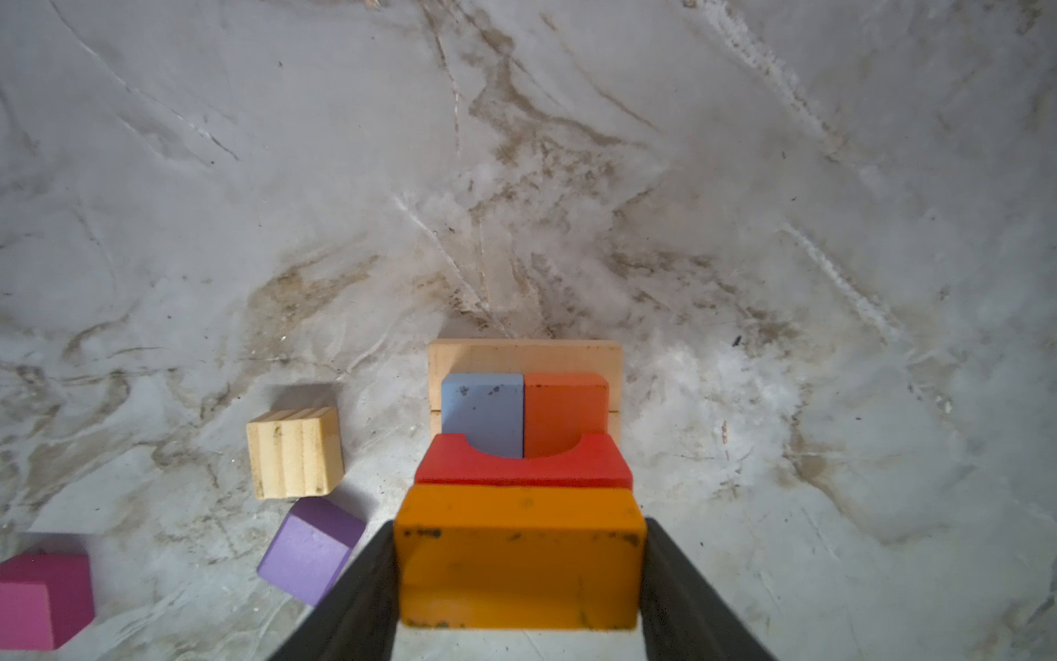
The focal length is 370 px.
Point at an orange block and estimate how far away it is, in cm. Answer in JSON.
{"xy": [567, 400], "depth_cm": 12.9}
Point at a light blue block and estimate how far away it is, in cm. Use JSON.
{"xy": [482, 400], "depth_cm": 12.9}
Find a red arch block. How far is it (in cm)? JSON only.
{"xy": [592, 464], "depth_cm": 10.7}
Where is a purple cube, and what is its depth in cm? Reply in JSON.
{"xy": [317, 535], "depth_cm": 14.9}
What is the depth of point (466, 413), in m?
0.129
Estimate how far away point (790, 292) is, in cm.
15.6
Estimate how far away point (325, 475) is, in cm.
14.8
